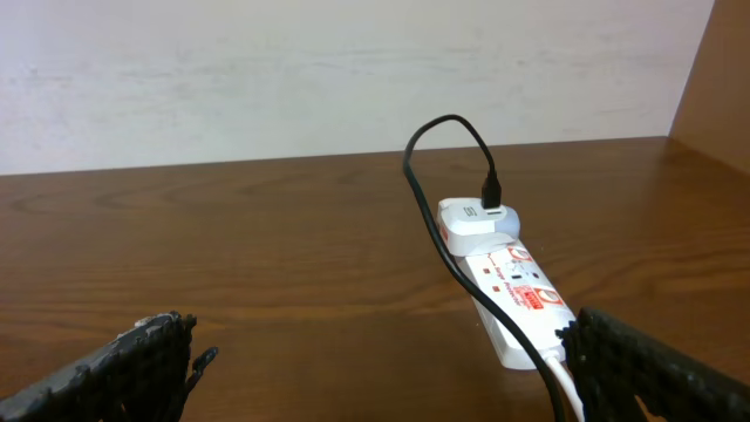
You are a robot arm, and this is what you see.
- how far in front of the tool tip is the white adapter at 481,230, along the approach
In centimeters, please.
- 22.8 centimeters
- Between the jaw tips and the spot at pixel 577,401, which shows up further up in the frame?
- The jaw tips
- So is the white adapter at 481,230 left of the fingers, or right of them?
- Right
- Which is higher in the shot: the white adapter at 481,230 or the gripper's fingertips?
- The white adapter at 481,230
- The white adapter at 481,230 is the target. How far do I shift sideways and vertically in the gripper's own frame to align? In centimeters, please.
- Right: 9.5 centimeters; down: 8.6 centimeters
